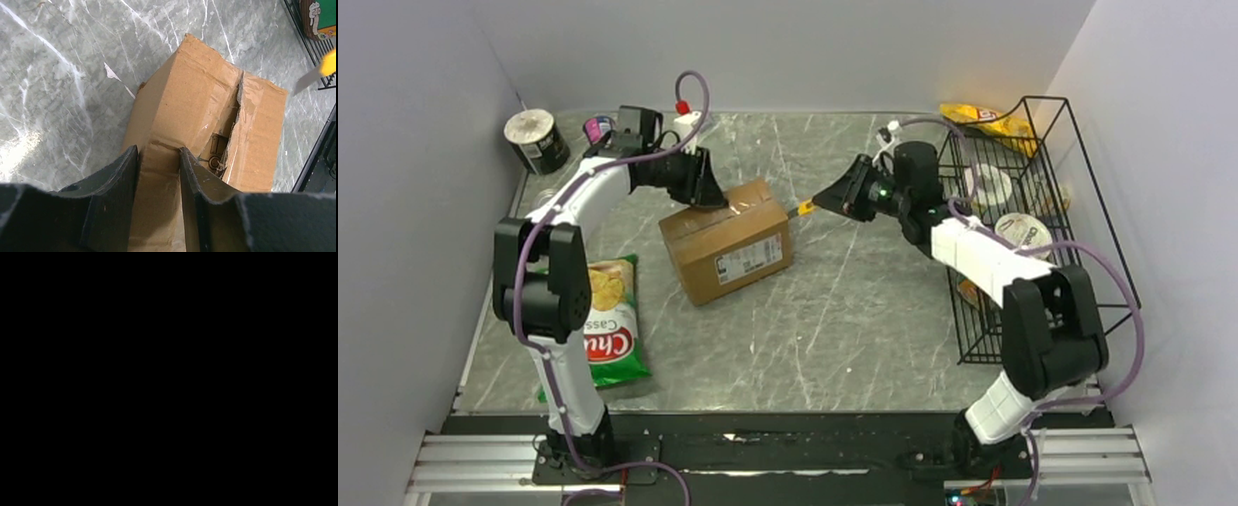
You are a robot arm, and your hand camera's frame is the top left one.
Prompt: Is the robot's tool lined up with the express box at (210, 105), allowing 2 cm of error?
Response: no

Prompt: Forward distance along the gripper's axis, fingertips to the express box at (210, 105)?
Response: 1.1 in

